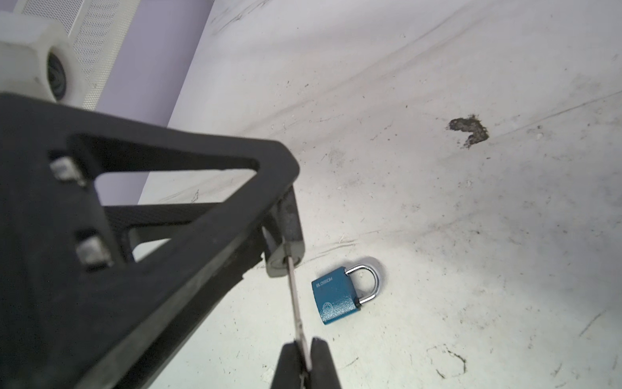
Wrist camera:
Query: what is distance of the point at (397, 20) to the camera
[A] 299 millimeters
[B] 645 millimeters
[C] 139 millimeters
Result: A
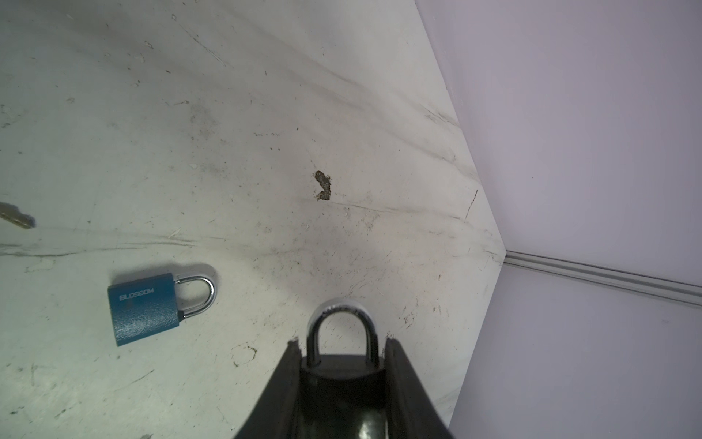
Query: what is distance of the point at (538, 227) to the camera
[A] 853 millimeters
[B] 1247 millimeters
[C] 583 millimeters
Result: C
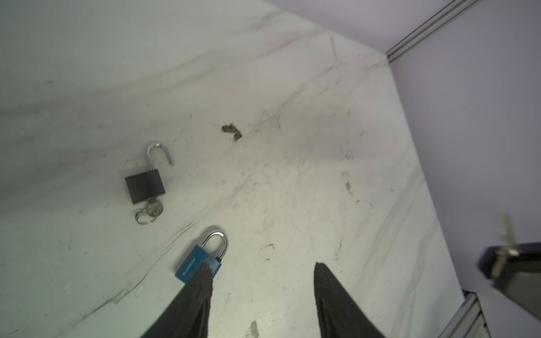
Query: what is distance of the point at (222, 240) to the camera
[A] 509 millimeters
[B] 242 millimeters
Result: B
